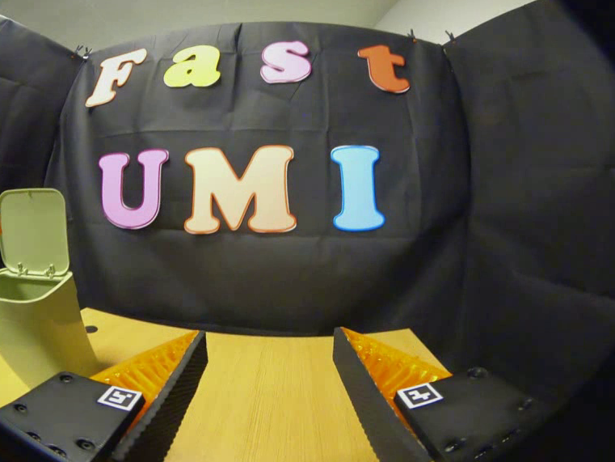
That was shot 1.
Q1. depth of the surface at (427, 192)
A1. About 784mm

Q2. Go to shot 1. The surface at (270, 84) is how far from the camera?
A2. About 808mm

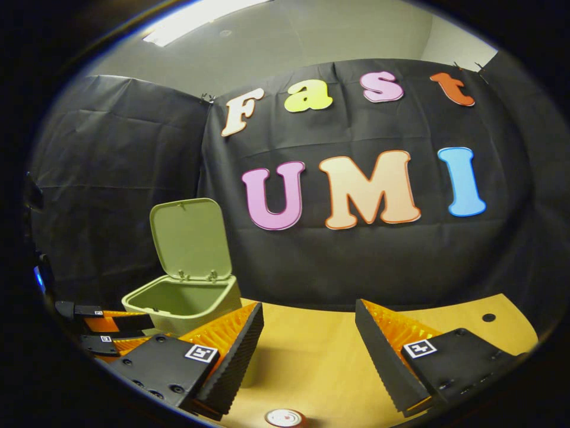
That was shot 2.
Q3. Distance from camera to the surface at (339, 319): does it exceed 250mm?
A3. Yes

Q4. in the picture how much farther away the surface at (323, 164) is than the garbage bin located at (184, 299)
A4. About 362mm

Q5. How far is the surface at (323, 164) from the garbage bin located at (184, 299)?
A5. About 666mm

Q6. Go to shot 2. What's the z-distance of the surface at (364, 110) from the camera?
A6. About 675mm

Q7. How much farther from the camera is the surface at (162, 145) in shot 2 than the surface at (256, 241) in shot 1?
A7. 178mm

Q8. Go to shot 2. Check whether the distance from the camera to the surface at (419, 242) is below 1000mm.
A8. Yes

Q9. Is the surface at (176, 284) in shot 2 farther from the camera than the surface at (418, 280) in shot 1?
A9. No

